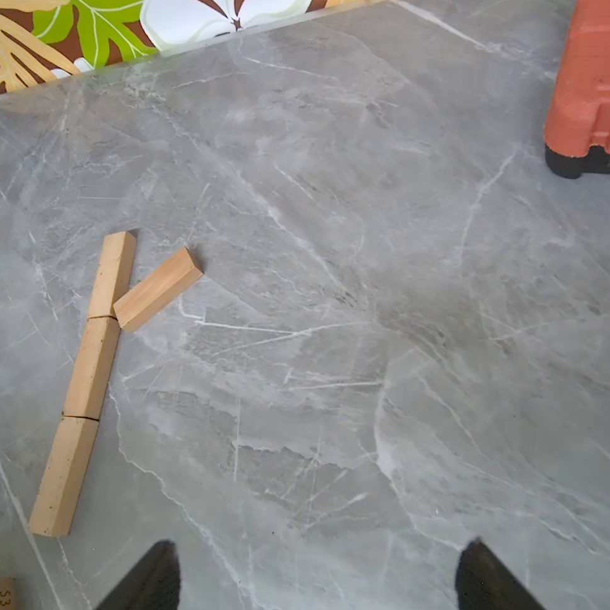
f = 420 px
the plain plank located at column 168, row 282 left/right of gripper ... Left
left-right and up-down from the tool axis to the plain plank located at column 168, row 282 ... Left by 11.8 centimetres / down by 3.4 centimetres
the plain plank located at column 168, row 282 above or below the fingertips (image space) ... Above
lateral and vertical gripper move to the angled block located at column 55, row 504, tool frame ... Left by 18.3 centimetres / down by 15.0 centimetres
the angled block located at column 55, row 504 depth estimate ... 29.6 centimetres
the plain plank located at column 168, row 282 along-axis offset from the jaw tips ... 25.0 centimetres
